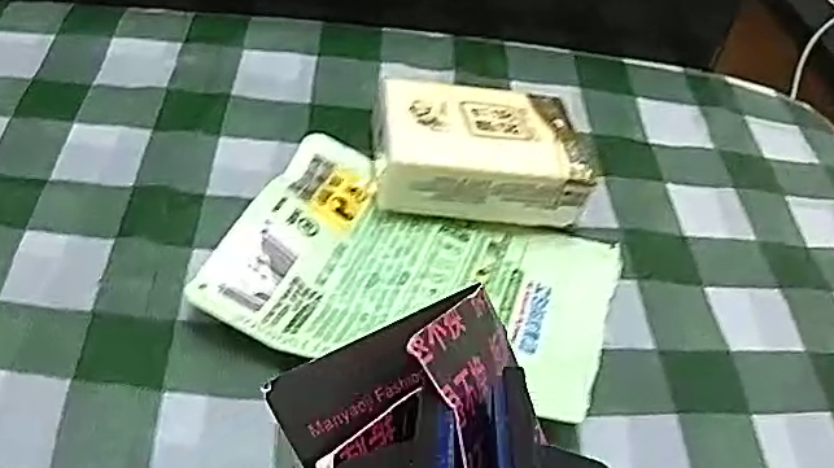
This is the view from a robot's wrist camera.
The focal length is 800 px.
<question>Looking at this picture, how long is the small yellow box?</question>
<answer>7.5cm</answer>
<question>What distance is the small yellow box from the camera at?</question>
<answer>26.6cm</answer>
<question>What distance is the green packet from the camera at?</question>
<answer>24.4cm</answer>
